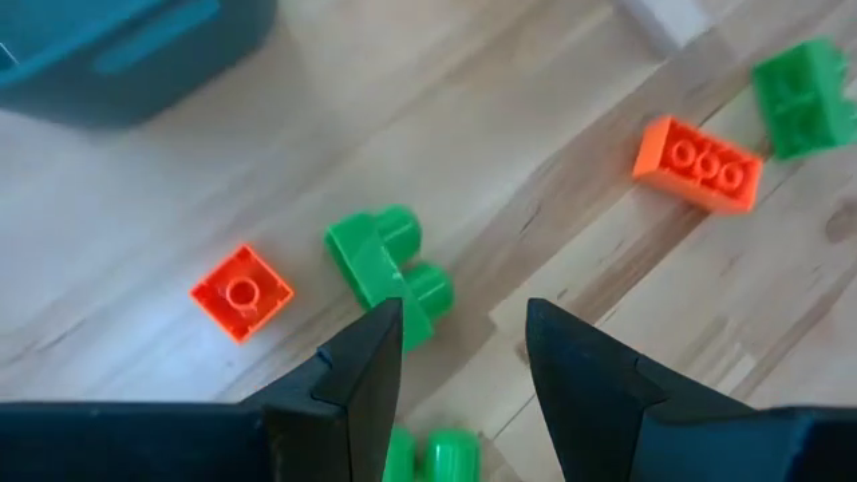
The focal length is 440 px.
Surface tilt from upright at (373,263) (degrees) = 87°
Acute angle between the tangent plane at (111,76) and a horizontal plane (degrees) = 82°
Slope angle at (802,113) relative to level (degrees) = 83°
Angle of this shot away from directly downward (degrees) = 12°
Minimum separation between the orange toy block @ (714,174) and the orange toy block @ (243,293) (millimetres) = 189 mm
